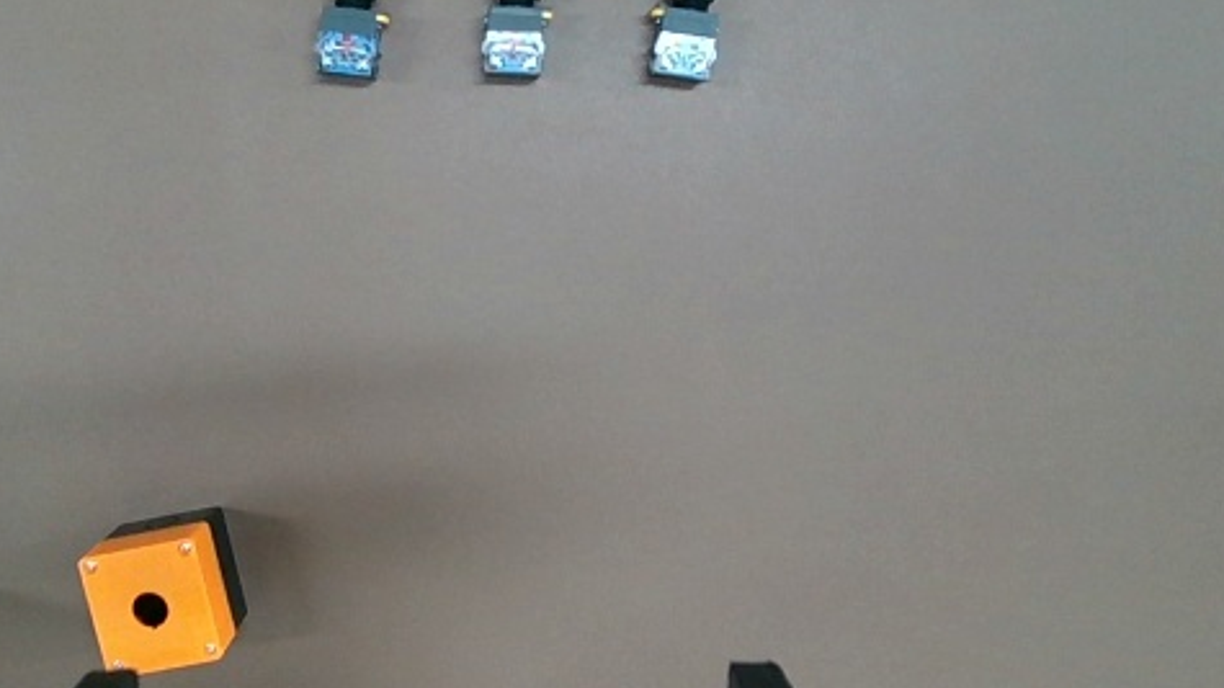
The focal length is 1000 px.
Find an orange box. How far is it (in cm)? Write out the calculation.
Location: (161, 581)
Endpoints: (90, 610), (239, 577)
Apparent size = √((239 - 90)² + (610 - 577)²) = 153 px
True size ≈ 8.9 cm
Distance from the camera = focal length · true size / apparent size = 1000 · 8.9 / 153 = 58.2 cm
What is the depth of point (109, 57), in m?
0.618
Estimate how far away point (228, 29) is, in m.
0.615
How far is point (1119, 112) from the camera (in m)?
0.618
